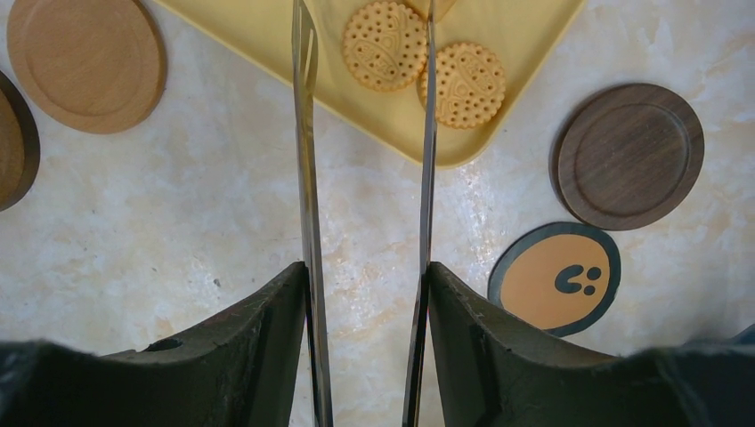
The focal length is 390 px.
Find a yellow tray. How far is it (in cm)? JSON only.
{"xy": [517, 27], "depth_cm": 21.9}
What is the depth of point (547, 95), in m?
0.23
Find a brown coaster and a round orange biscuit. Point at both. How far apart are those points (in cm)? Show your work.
Brown coaster: pixel (628, 153), depth ≈ 23.3 cm
Round orange biscuit: pixel (384, 35), depth ≈ 21.3 cm
Gap across the image ≈ 16.2 cm
Depth gap = 23.3 − 21.3 = 2.0 cm
Total distance = √(gap across the image² + depth gap²) = √(16.2² + 2.0²) = 16.3 cm
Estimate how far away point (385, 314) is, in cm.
27.0
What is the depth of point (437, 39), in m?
0.22
